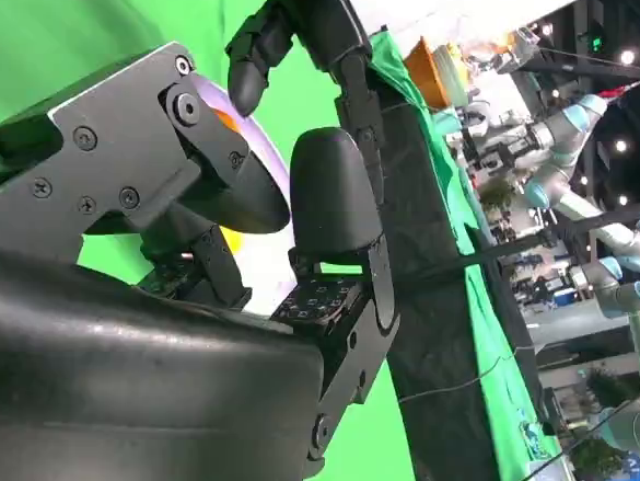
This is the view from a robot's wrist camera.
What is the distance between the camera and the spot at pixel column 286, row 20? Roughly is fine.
296 mm.
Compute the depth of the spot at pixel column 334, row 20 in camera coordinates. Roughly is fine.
276 mm.
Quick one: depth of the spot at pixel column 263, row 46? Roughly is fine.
284 mm.
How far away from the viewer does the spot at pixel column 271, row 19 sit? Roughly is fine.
290 mm.
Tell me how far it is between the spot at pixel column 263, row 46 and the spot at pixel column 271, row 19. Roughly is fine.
23 mm.
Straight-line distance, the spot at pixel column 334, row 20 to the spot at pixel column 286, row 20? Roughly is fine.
39 mm.
